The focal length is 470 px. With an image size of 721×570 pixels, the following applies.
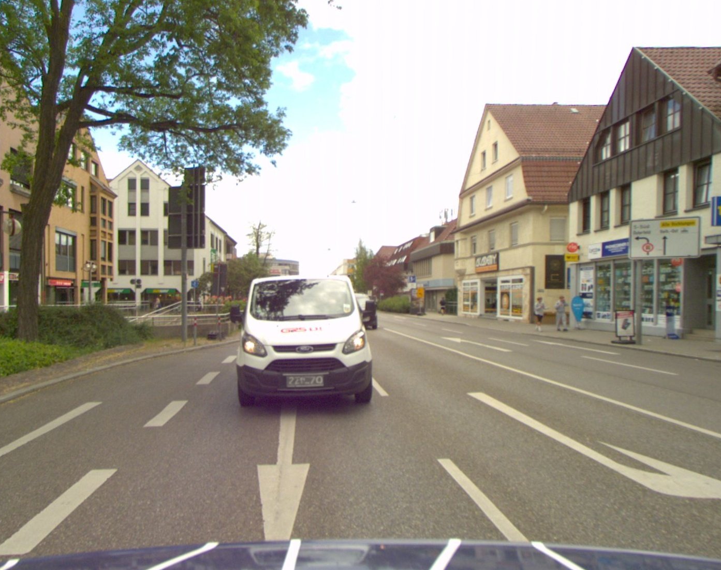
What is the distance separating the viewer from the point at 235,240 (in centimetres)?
7149

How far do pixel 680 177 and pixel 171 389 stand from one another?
19.5 meters

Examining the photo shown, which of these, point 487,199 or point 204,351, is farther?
point 487,199

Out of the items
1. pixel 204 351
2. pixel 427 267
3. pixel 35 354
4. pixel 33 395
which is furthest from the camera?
pixel 427 267

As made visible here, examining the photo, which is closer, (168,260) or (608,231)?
(608,231)

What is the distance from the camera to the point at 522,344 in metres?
17.7

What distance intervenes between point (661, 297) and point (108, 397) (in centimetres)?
1986

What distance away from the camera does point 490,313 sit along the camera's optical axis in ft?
121

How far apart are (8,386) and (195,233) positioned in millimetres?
9720

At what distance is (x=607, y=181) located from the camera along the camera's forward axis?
75.1 feet

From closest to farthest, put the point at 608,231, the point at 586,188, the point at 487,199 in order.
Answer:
the point at 608,231, the point at 586,188, the point at 487,199

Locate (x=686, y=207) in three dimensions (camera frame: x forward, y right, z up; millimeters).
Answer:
(18613, 11224, 2665)

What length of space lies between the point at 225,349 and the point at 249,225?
2419 inches

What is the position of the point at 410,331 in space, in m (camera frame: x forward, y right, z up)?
(23.05, 2.16, -2.28)

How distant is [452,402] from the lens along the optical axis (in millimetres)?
7585

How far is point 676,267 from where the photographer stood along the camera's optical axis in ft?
61.4

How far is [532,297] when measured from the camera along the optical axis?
29.2 metres

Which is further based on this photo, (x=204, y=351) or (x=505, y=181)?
(x=505, y=181)

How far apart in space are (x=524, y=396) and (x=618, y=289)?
54.5ft

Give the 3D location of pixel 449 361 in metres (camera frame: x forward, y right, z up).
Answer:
(12.36, 2.12, -1.96)

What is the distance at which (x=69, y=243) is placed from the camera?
29.5 metres

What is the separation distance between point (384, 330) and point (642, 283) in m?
10.8

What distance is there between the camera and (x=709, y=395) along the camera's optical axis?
860 cm
